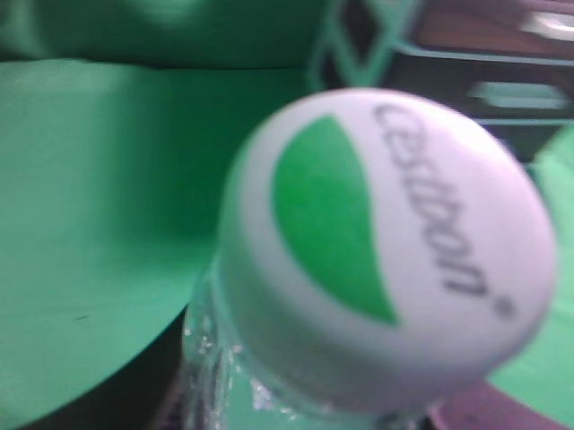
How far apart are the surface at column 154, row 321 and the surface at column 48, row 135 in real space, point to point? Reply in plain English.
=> approx 0.284 metres
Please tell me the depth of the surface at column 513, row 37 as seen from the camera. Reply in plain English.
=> That's 0.474 metres.
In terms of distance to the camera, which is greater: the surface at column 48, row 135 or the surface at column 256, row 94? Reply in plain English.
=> The surface at column 256, row 94 is further.
